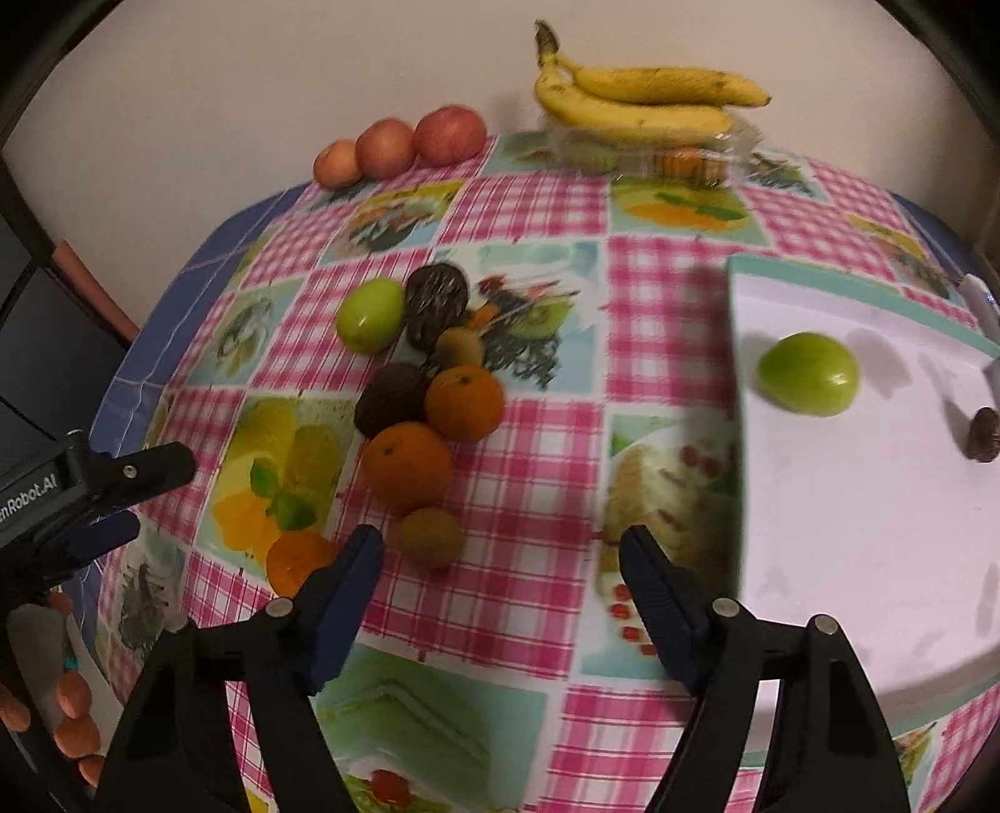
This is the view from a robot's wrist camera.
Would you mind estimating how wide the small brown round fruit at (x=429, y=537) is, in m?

0.026m.

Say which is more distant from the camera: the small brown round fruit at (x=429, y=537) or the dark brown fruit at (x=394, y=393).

The dark brown fruit.

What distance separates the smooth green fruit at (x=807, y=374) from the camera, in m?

0.122m.

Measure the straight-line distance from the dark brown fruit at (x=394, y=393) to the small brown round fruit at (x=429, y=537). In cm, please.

6.8cm.

